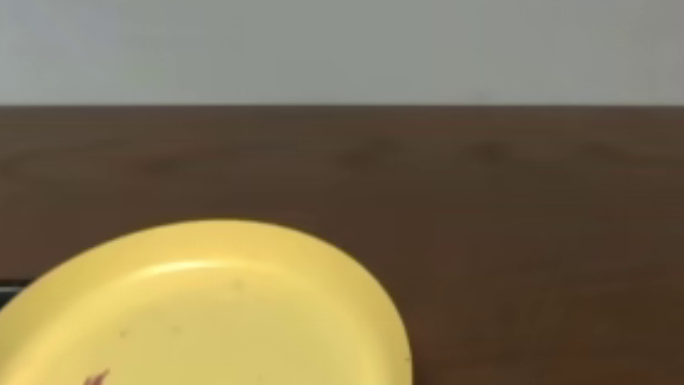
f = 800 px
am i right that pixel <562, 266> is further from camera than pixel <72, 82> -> no
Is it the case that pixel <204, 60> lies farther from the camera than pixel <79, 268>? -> yes
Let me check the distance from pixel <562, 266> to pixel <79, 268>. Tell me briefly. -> ~248 mm
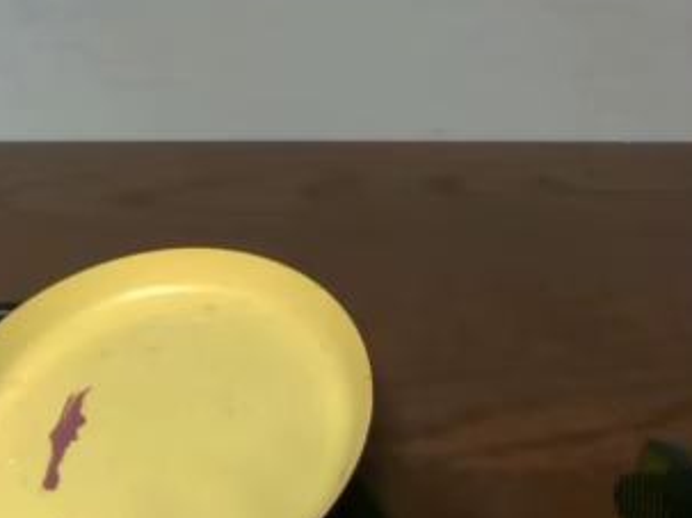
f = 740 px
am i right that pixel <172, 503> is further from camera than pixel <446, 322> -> no
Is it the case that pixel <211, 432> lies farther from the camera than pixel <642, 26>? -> no
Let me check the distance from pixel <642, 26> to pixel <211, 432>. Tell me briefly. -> ~455 mm
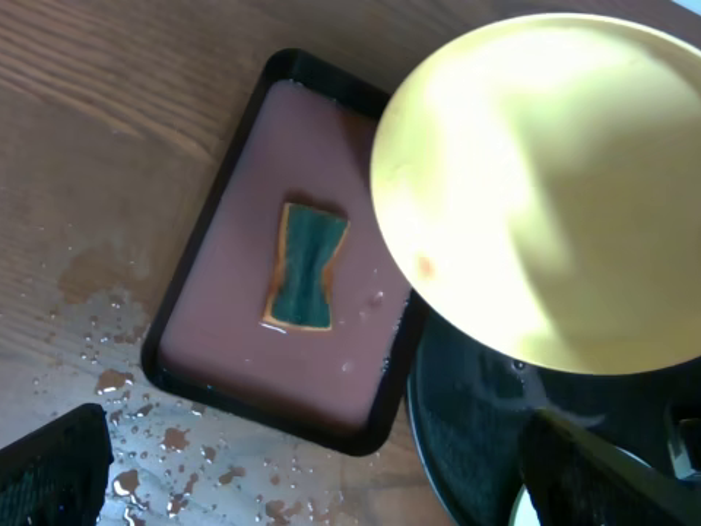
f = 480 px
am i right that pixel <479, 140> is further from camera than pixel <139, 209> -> no
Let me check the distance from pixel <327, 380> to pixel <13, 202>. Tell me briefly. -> ~267 mm
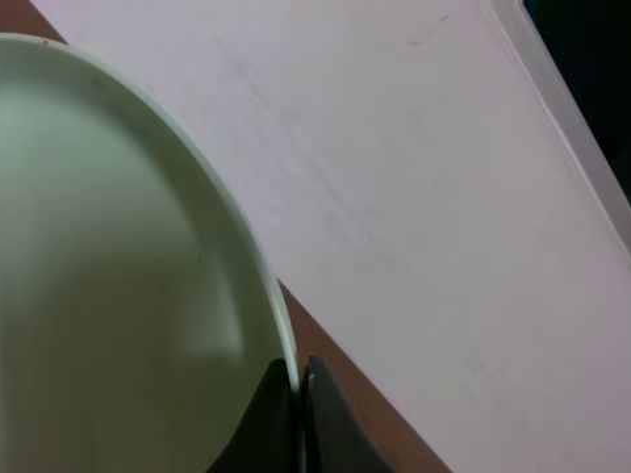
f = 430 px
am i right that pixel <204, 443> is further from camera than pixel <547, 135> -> no
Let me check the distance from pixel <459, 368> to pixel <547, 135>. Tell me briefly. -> ~328 mm
